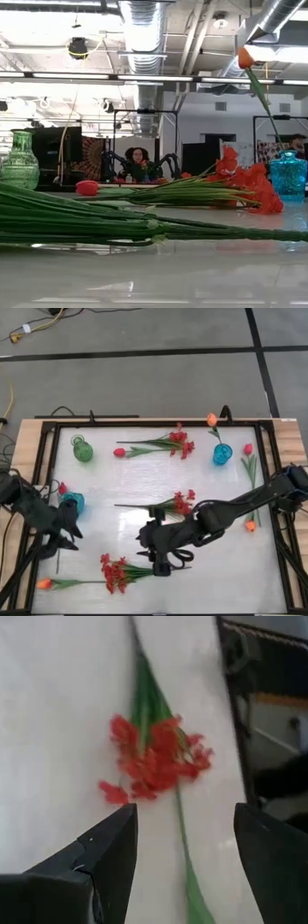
**am I lined up on the red spray seen at x=157, y=758 to within 20 mm**
no

**How far does the hand have to reach forward to get level with the red spray seen at x=157, y=758? No need to be exact.**
187 mm

